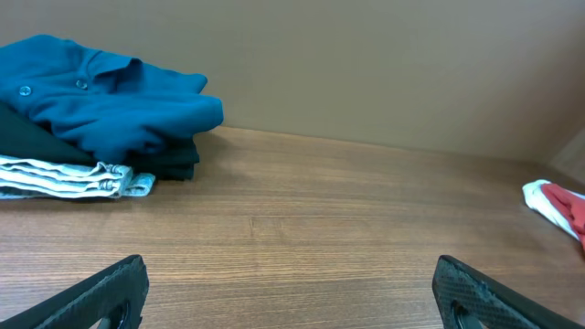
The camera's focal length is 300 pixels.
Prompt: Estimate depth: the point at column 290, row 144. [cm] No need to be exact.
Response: 61

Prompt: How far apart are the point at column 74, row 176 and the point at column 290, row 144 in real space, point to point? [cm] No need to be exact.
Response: 37

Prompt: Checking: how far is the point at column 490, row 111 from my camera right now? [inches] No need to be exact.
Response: 29

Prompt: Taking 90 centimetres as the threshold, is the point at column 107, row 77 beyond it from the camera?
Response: no

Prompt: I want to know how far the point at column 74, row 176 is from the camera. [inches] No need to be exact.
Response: 13

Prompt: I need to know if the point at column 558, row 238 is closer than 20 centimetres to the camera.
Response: no

